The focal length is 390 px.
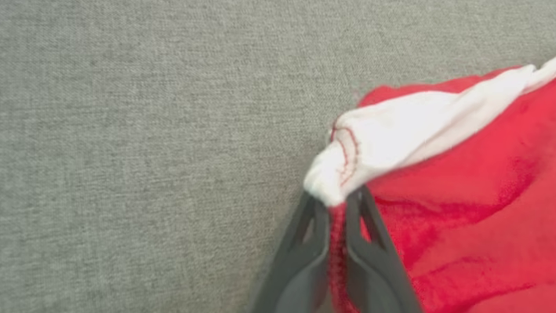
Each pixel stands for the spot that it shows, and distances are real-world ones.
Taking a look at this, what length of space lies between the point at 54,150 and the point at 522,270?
16.8 centimetres

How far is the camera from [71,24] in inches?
6.06

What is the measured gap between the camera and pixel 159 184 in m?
0.13

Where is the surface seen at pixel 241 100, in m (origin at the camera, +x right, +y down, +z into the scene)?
(-0.014, -0.022, 0.155)

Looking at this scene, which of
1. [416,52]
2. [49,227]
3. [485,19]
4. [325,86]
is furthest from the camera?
[485,19]

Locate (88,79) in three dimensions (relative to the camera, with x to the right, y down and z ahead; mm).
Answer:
(-67, -27, 145)

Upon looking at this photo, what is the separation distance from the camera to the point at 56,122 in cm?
13.6

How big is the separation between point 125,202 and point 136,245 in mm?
15

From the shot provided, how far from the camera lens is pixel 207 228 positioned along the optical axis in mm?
131

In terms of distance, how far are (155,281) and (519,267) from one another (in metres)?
0.13

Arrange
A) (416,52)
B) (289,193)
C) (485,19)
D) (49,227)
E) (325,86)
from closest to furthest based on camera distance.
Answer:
(49,227), (289,193), (325,86), (416,52), (485,19)

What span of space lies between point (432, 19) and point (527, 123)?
7.8cm

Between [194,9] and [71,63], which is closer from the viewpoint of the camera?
[71,63]

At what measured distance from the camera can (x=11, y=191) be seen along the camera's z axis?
0.12 m

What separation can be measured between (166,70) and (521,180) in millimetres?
149

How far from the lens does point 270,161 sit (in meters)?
0.15

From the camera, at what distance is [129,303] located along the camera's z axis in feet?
0.39

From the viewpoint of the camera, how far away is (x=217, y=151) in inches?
5.65

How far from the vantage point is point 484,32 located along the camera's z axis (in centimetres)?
21.2

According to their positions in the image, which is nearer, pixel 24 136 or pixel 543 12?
pixel 24 136

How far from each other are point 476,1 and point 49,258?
0.818 ft

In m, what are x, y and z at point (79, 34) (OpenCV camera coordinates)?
(-0.073, -0.045, 0.153)
